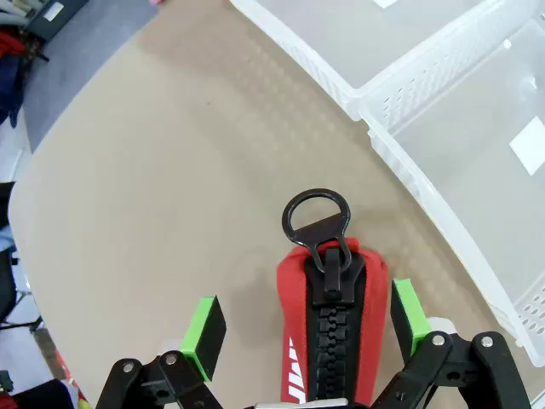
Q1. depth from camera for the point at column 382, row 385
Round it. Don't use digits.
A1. twenty-two centimetres

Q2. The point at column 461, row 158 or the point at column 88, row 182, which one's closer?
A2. the point at column 461, row 158

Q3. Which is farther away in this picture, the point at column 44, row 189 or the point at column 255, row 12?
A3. the point at column 44, row 189

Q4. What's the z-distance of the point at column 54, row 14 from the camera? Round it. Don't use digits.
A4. one hundred fifty-one centimetres

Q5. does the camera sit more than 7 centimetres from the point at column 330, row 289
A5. yes

